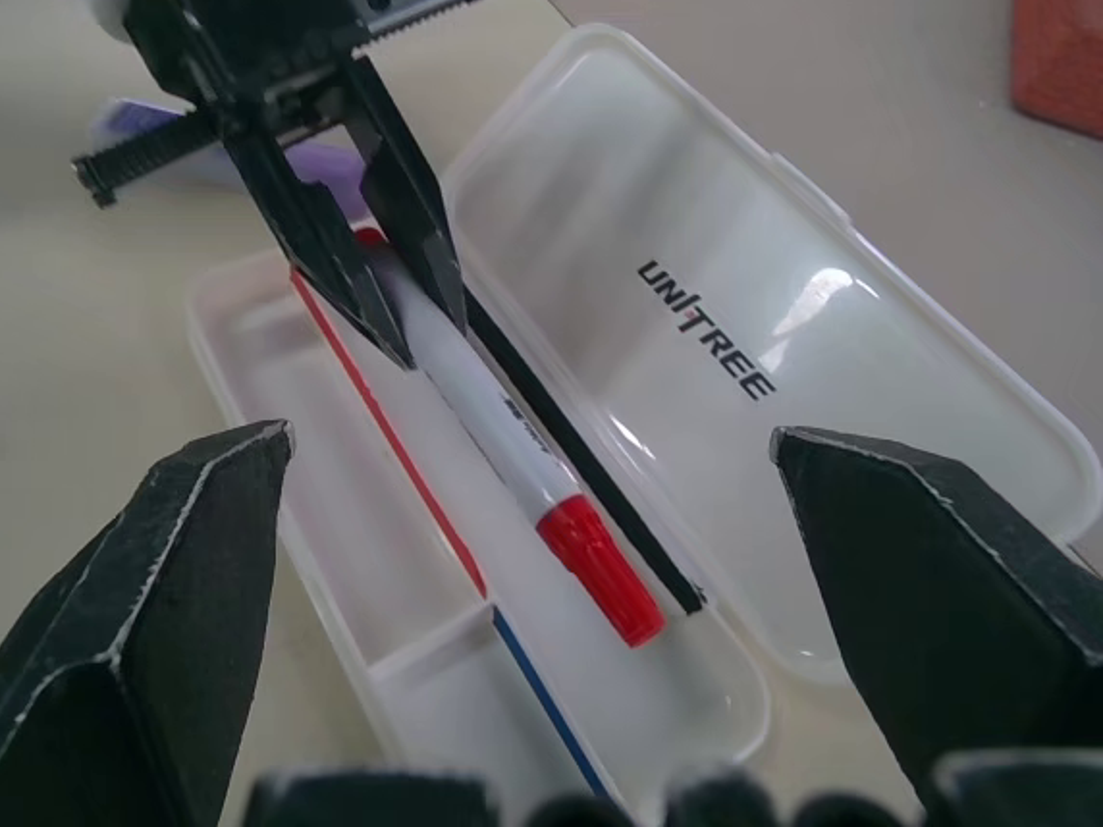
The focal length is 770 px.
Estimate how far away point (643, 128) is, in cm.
23.5
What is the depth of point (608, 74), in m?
0.24
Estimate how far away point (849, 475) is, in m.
0.09
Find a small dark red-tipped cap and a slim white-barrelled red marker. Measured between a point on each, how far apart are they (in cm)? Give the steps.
Small dark red-tipped cap: at (573, 533), depth ≈ 18.5 cm
Slim white-barrelled red marker: at (521, 459), depth ≈ 18.8 cm
Gap in the image plane ≈ 2.1 cm
Depth gap = 18.8 − 18.5 = 0.3 cm
Straight-line distance = √(gap in the image plane² + depth gap²) = √(2.1² + 0.3²) = 2.1 cm
